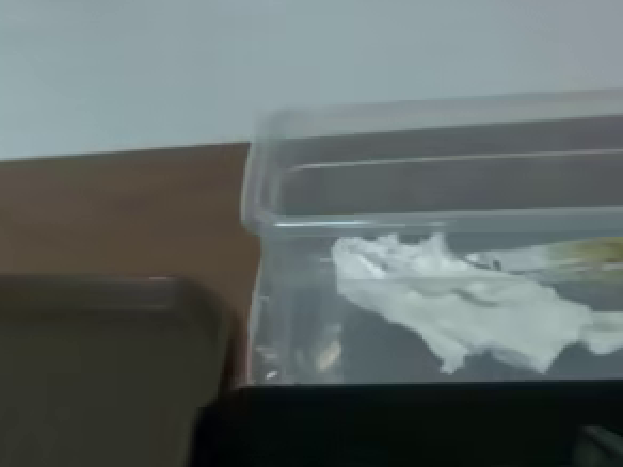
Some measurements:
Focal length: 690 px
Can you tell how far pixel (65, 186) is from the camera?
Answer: 55.0 cm
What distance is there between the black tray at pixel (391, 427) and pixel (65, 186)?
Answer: 36.7 cm
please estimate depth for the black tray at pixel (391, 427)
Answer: 29.5 cm
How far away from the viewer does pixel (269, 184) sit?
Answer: 48.6 cm
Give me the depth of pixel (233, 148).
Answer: 59.7 cm
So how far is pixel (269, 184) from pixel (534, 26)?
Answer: 25.5 cm
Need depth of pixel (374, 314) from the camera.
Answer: 35.7 cm
